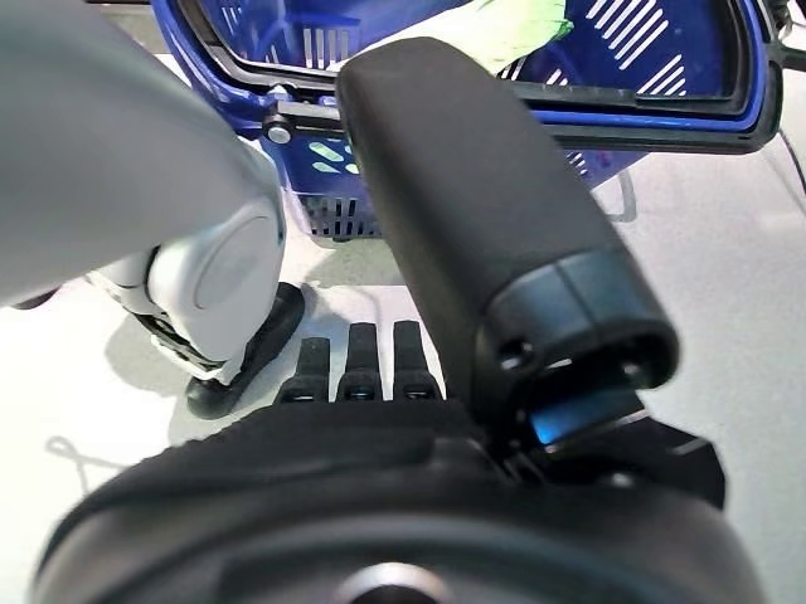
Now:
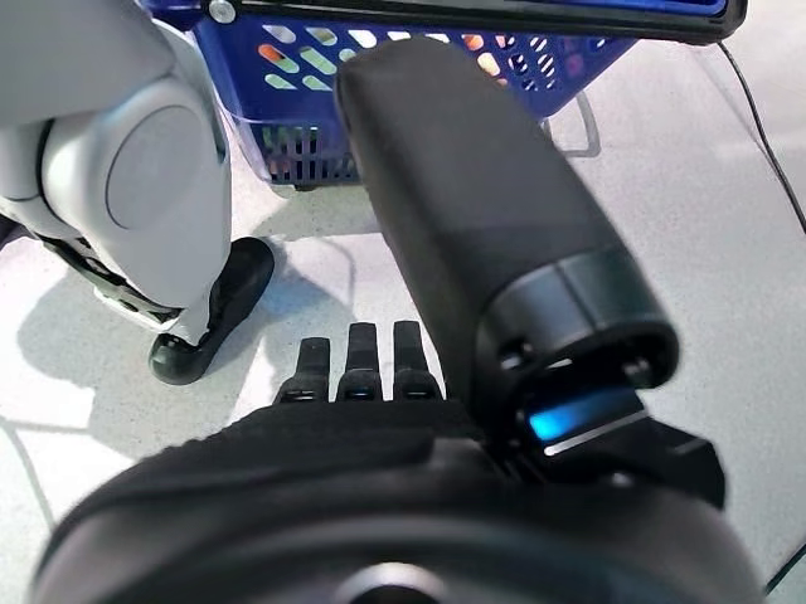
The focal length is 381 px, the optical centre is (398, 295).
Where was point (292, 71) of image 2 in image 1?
[337, 160]
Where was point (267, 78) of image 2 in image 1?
[314, 165]
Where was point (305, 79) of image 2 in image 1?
[348, 166]
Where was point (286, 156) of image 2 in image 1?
[326, 217]
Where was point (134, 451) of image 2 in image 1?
hidden
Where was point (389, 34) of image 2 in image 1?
hidden
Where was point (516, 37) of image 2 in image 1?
hidden
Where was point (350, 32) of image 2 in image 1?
hidden
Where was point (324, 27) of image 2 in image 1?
hidden
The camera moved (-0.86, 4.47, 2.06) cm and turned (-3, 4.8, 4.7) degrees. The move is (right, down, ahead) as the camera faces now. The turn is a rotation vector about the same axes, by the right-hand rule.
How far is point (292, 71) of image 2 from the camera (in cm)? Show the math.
In image 1: (337, 160)
Lens distortion: small
With the camera's turn undone = (337, 160) rotated by (3, -4.8, -4.7) degrees = (290, 141)
Parallax in y = 141 - 71 = 70 px
Pixels from centre = 141 - 295 = -154 px
Depth = (focal length * move down - pixels from centre * move ahead) / parallax = (381 * 4.47 - (-154) * 2.06) / 70 = (1703.07 - (-317.24)) / 70 = 2020.31 / 70 = 28.9 cm
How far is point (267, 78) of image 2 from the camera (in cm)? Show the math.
In image 1: (314, 165)
Lens distortion: small
With the camera's turn undone = (314, 165) rotated by (3, -4.8, -4.7) degrees = (266, 148)
Parallax in y = 148 - 78 = 70 px
Pixels from centre = 148 - 295 = -147 px
Depth = (focal length * move down - pixels from centre * move ahead) / parallax = (381 * 4.47 - (-147) * 2.06) / 70 = (1703.07 - (-302.82)) / 70 = 2005.89 / 70 = 28.7 cm
